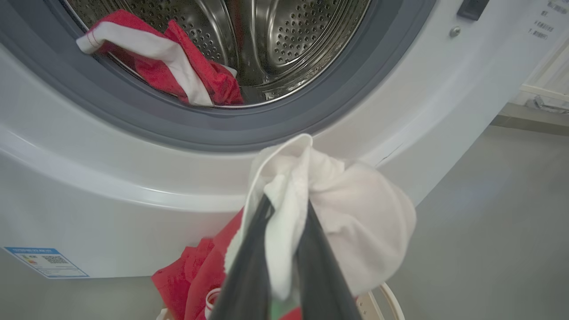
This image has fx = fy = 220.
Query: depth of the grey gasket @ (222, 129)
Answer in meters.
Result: 0.241 meters.
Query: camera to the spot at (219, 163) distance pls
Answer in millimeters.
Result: 238 millimeters.
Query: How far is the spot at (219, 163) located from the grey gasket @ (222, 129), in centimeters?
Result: 3.8 centimeters.
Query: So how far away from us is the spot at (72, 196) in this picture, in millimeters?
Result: 217 millimeters.
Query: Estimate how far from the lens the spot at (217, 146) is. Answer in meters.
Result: 0.227 meters.
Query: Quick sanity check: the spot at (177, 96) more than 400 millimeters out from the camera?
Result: No.
